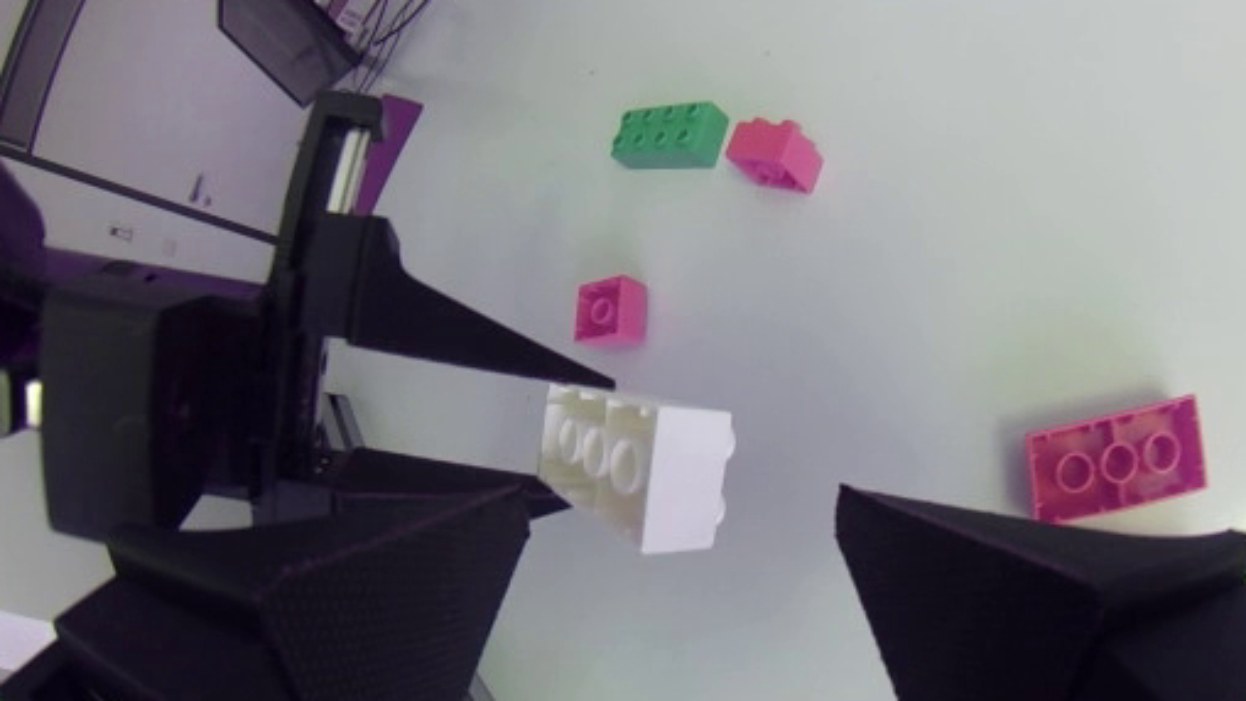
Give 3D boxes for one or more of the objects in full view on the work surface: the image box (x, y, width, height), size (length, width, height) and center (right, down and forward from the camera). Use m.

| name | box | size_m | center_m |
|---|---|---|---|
| pink toy brick | [726, 118, 96, 76] | [0.031, 0.023, 0.031] | [0.069, -0.087, 0.234] |
| pink toy brick | [574, 275, 74, 71] | [0.035, 0.034, 0.023] | [-0.003, -0.017, 0.287] |

